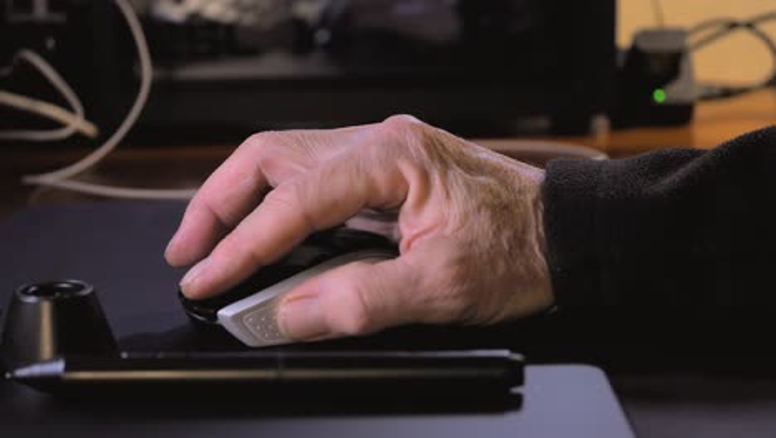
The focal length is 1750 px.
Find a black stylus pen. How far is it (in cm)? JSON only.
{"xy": [286, 370], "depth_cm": 52.7}
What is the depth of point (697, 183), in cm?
61.3
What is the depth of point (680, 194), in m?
0.610
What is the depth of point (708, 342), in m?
0.608
